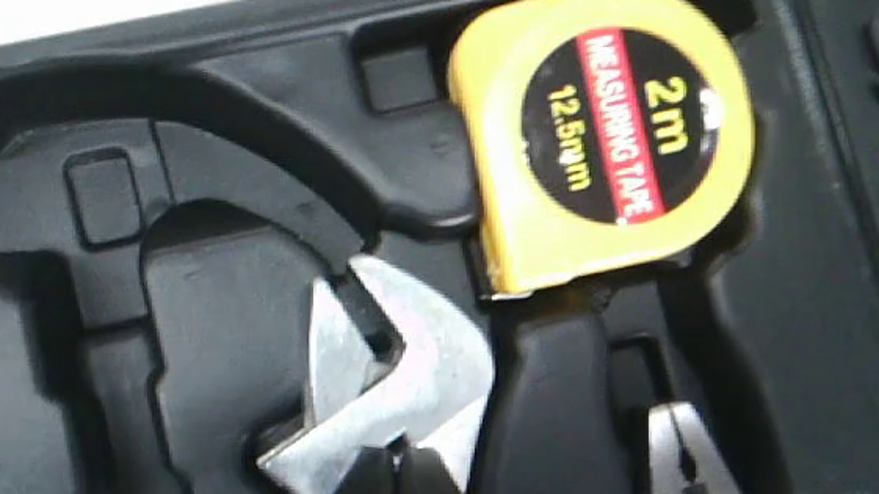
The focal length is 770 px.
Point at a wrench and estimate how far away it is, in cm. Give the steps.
Position in the image: (394, 392)
Endpoints: (309, 375), (479, 430)
Size in pixels = √((479 − 309)² + (430 − 375)²) = 179 px
Real size ≈ 3.2 cm
Distance from the camera = focal length × real size / size in pixels = 770 × 3.2 / 179 = 13.8 cm
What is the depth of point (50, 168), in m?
0.158
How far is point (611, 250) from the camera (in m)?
0.142
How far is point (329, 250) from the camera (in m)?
0.161
